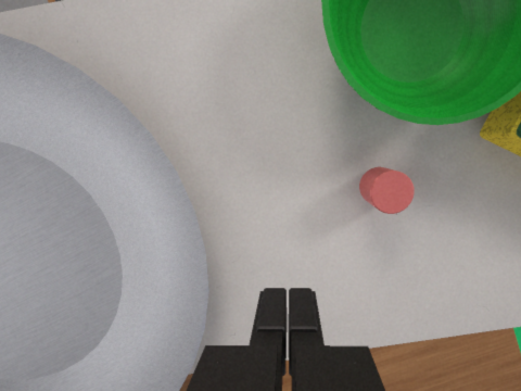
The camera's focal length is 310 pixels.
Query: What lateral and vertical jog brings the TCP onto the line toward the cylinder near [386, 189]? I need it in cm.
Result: Needs 5.0 cm to the right and 3.9 cm up to point at the cylinder near [386, 189].
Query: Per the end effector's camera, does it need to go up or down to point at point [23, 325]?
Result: The answer is down.
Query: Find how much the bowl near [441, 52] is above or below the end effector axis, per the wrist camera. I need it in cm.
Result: Offset is 11.0 cm up.
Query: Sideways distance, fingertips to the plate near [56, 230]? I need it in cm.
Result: Roughly 13.8 cm to the left for the plate near [56, 230].
